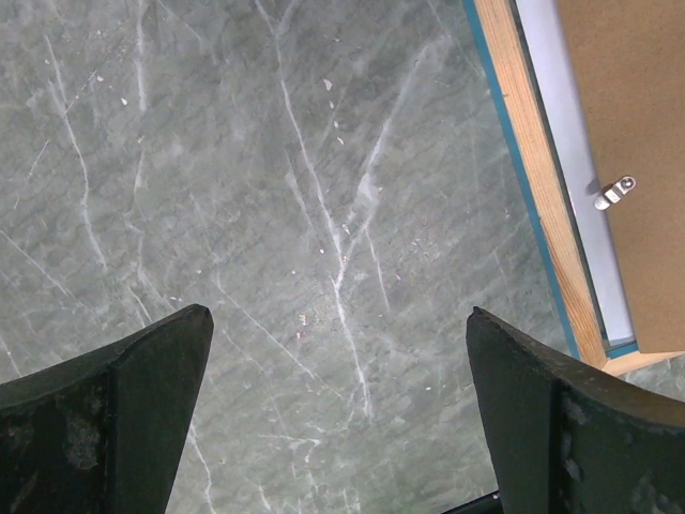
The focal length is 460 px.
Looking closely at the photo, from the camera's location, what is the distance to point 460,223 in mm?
275

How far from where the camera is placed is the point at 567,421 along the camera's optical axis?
7.7 cm

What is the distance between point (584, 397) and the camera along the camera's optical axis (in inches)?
2.95

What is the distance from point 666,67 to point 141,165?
27.5cm

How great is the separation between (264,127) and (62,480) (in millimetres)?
211

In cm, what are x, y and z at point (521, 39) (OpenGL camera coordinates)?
(9.2, 11.2, -23.4)

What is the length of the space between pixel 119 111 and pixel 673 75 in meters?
0.282

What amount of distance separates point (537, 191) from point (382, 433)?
20.5 centimetres

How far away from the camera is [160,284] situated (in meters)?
0.296

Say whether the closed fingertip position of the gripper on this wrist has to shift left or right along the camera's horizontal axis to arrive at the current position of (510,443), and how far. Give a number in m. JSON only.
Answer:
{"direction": "right", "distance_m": 0.041}

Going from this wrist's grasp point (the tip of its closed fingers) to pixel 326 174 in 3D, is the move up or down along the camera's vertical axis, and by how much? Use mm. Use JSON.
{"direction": "up", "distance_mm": 66}

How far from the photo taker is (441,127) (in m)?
0.254

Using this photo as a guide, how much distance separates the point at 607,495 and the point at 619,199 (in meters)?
0.224

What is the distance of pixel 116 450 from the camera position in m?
0.092

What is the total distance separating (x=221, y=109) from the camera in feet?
0.833

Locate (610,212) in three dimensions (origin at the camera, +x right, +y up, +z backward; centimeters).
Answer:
(15.0, 2.5, -25.3)

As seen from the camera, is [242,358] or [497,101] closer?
[497,101]

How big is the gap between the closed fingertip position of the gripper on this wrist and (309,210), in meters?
0.134

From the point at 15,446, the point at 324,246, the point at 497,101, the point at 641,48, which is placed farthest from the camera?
the point at 324,246

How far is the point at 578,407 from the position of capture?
74mm

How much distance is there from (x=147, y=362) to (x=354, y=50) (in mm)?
195

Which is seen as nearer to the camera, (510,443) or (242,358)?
(510,443)

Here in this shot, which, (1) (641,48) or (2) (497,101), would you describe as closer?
(1) (641,48)

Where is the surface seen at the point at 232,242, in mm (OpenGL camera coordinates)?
(-67, 9, -284)

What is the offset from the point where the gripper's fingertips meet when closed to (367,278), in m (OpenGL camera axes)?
(0.018, 0.005, -0.142)

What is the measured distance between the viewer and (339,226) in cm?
27.8

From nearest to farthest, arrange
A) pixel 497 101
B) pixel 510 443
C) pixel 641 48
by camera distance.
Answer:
pixel 510 443 < pixel 641 48 < pixel 497 101
